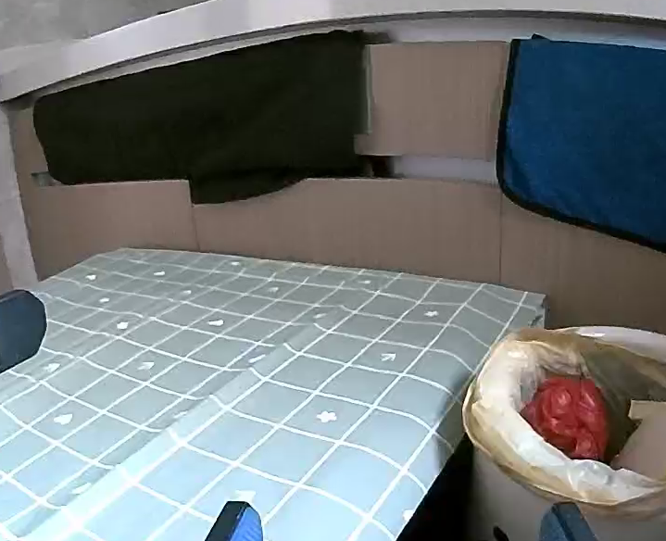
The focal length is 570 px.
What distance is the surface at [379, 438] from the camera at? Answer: The camera is 36.0 centimetres from the surface at [379, 438].
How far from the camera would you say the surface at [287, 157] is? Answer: The depth is 67.9 centimetres.
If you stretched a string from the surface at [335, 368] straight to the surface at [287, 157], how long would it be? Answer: The distance is about 31.6 centimetres.
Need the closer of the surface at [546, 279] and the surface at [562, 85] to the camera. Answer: Pretty sure it's the surface at [562, 85].
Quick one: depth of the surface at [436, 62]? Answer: That's 56.6 centimetres.
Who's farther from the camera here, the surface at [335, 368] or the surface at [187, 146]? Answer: Looks like the surface at [187, 146].
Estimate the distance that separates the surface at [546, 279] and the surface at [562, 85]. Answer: Looks like 20.7 centimetres.
